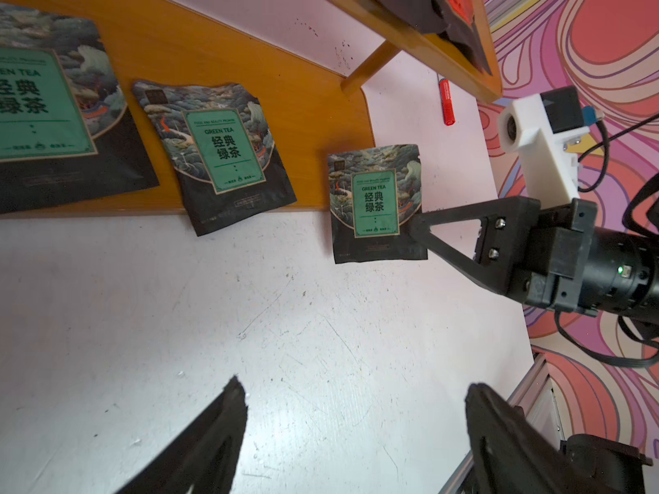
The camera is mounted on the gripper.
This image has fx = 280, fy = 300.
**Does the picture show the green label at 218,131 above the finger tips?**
Yes.

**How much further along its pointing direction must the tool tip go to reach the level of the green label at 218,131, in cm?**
13.3 cm more.

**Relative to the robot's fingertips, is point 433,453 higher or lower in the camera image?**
Point 433,453 is lower in the camera image.

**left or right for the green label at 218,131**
My answer: left.

